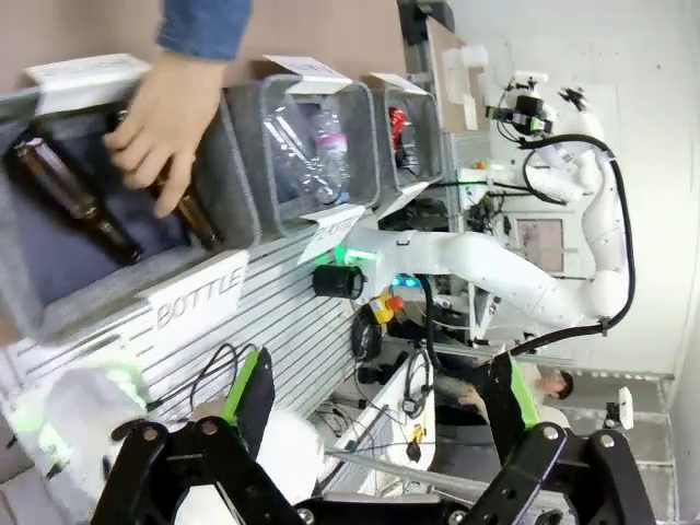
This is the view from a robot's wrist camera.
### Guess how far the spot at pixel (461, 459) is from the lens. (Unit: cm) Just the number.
293.4

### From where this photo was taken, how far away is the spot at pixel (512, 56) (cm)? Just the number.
289.7

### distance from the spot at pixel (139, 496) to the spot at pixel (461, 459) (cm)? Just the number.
338.5

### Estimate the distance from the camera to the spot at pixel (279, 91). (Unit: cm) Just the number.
50.4

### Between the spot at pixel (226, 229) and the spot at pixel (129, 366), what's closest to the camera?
spot at pixel (226, 229)

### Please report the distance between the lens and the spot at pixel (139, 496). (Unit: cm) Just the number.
7.5

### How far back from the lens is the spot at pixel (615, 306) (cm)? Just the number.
72.2

